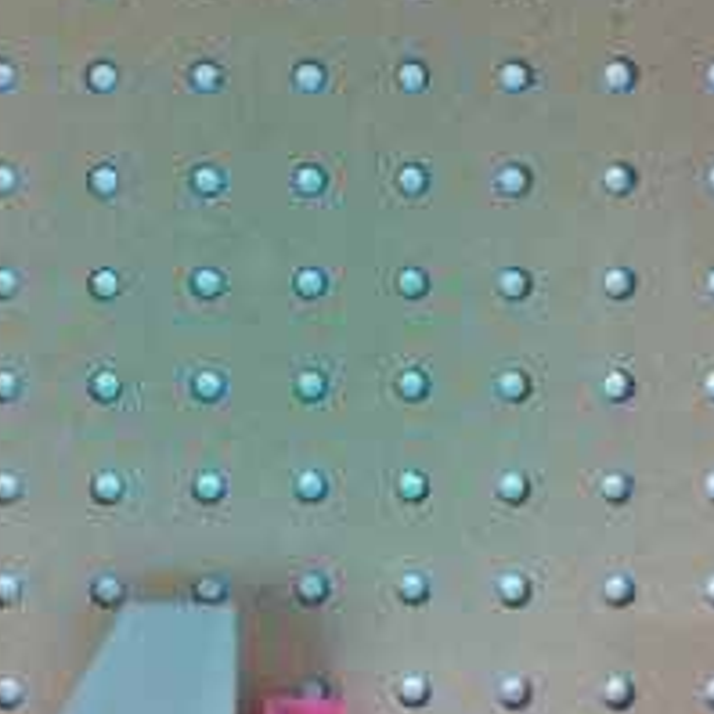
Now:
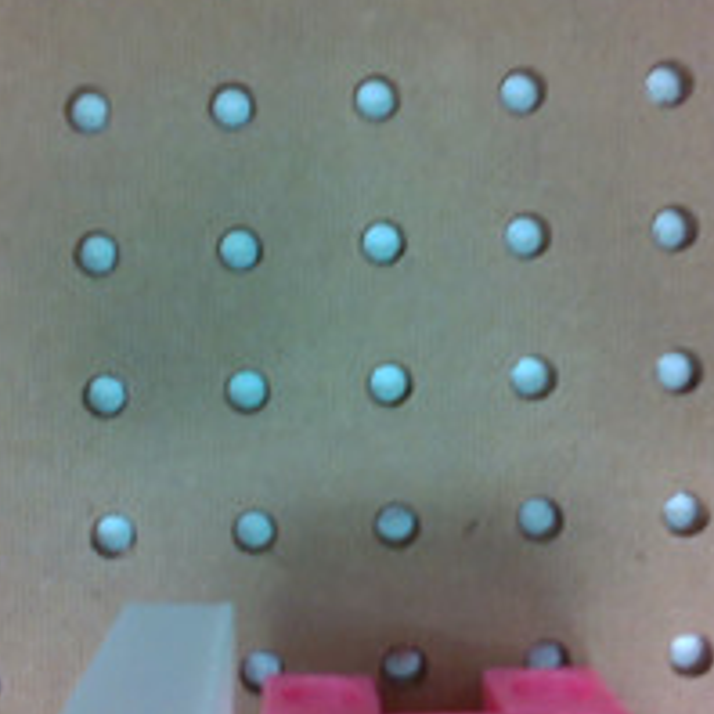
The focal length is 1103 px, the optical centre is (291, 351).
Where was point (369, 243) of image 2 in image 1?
[199, 384]
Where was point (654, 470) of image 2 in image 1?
[394, 556]
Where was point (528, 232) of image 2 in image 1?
[312, 382]
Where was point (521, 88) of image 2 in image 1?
[310, 279]
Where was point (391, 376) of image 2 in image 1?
[210, 481]
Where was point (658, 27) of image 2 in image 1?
[405, 244]
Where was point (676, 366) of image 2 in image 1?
[412, 482]
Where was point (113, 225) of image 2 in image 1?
[16, 365]
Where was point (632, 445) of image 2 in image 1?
[379, 538]
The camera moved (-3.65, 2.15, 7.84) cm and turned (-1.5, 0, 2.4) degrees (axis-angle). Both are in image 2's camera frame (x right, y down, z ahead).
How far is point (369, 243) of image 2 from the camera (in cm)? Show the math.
Match in image 1: (199, 384)
Lens distortion: small
Corrected for the turn = (199, 384) rotated by (1.5, 0, -2.4) degrees = (200, 359)
Parallax in x = 200 - 369 = -169 px
Pixels from centre = 200 - 291 = -91 px
Depth = (focal length * move right - pixels from centre * move ahead) / parallax = (1103 * (-3.65) - (-91) * 7.84) / (-169) = (-4025.95 - (-713.44)) / (-169) = -3312.51 / (-169) = 19.6 cm
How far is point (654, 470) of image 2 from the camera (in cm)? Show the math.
Match in image 1: (394, 556)
Lens distortion: small
Corrected for the turn = (394, 556) rotated by (1.5, 0, -2.4) degrees = (401, 522)
Parallax in x = 401 - 654 = -253 px
Pixels from centre = 401 - 291 = 110 px
Depth = (focal length * move right - pixels from centre * move ahead) / parallax = (1103 * (-3.65) - 110 * 7.84) / (-253) = (-4025.95 - 862.4) / (-253) = -4888.35 / (-253) = 19.3 cm
